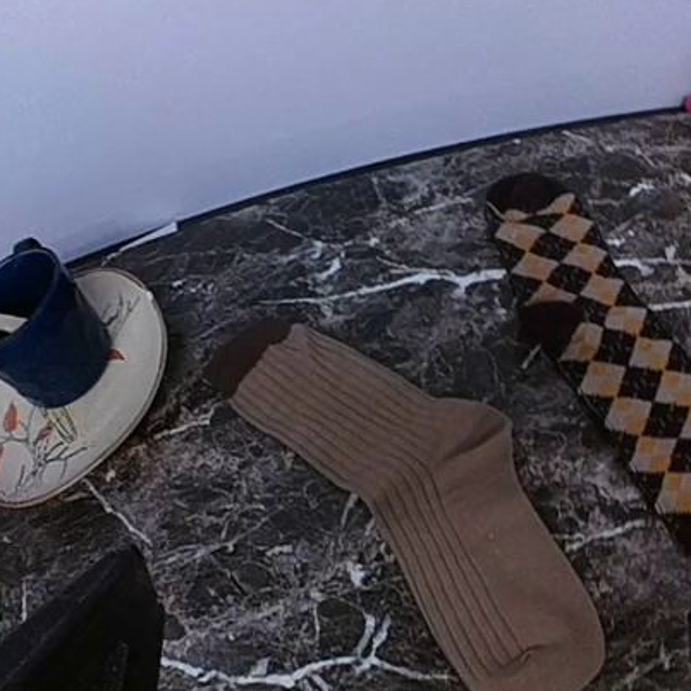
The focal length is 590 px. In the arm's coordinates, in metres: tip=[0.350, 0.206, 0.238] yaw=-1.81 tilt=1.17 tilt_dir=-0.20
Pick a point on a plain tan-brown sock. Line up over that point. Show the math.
Plain tan-brown sock: at (432, 497)
Going straight down, the gripper lands at: (466, 676)
Gap right in the image ≈ -0.017 m
Gap up in the image ≈ 0.098 m
Image right, in the arm's axes = (cos(yaw), sin(yaw)) = (cos(-1.81), sin(-1.81)) = (-0.237, -0.972)
Image up, in the arm's axes = (-sin(yaw), cos(yaw)) = (0.972, -0.237)
Move = gap right × image right + gap up × image up = -0.017 × (-0.237, -0.972) + 0.098 × (0.972, -0.237) = (0.099, -0.007) m
Goal = tip + move = (0.350, 0.206) + (0.099, -0.007) = (0.449, 0.199) m
Length of the move = √(0.099² + (-0.007)²) = 0.099 m
Lined up to begin with (within 0.02 m)? 0.099 ≥ 0.02, so no
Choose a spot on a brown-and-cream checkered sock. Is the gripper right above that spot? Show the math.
Brown-and-cream checkered sock: at (628, 366)
Going straight down, the gripper lands at: (466, 676)
Gap right in the image ≈ 0.106 m
Gap up in the image ≈ 0.175 m
Image right, in the arm's axes = (cos(yaw), sin(yaw)) = (cos(-1.81), sin(-1.81)) = (-0.237, -0.972)
Image up, in the arm's axes = (-sin(yaw), cos(yaw)) = (0.972, -0.237)
Move = gap right × image right + gap up × image up = 0.106 × (-0.237, -0.972) + 0.175 × (0.972, -0.237) = (0.145, -0.145) m
Goal = tip + move = (0.350, 0.206) + (0.145, -0.145) = (0.495, 0.061) m
Length of the move = √(0.145² + (-0.145)²) = 0.205 m
Lined up (within 0.02 m)? 0.205 ≥ 0.02, so no
